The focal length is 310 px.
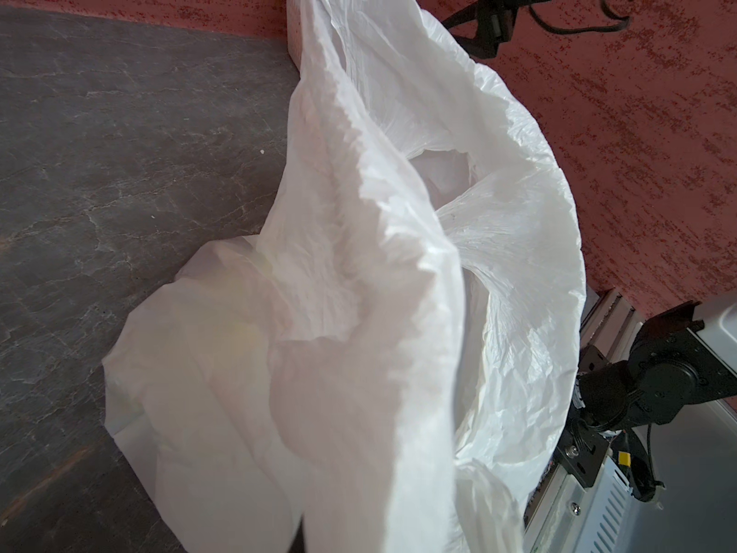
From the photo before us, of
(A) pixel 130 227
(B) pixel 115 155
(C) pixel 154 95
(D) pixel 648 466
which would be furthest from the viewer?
(D) pixel 648 466

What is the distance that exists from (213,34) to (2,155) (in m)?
0.386

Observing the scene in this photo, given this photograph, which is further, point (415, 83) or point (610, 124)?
point (610, 124)

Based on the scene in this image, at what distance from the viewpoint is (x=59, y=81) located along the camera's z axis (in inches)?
12.61

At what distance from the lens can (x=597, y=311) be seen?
571 millimetres

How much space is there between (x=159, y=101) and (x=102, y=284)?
0.846 ft

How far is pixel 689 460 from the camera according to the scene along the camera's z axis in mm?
461

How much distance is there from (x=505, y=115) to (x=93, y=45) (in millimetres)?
519

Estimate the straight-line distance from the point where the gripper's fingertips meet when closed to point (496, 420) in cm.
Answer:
11.2

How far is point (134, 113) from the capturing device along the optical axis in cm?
34.4

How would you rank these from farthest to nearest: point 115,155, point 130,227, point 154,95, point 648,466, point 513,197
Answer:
point 648,466 → point 154,95 → point 115,155 → point 130,227 → point 513,197

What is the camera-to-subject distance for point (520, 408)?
180 mm

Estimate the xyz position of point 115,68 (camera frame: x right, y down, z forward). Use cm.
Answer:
(-32.5, -25.0, 36.9)

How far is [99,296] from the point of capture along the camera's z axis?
233 mm

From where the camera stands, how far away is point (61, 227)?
0.807 ft

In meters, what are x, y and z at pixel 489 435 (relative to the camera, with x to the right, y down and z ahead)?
(0.063, 0.078, 0.170)

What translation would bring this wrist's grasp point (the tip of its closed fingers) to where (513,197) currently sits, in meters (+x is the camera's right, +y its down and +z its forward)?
(0.085, -0.090, 0.079)

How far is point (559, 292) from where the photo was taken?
0.606 ft

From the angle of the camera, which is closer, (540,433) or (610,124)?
(540,433)

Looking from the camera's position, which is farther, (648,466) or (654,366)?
(648,466)

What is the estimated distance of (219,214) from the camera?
0.325 metres

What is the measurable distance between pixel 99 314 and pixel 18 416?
75 mm

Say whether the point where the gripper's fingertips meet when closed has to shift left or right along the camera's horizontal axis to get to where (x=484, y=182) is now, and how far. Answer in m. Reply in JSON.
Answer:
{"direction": "right", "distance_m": 0.069}

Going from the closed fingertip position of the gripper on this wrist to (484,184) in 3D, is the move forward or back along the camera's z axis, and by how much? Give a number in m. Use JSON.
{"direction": "forward", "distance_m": 0.076}

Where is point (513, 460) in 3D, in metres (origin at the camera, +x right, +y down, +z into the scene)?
(0.077, 0.092, 0.174)

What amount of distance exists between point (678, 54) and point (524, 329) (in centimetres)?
58.9

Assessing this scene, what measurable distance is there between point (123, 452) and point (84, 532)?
40 millimetres
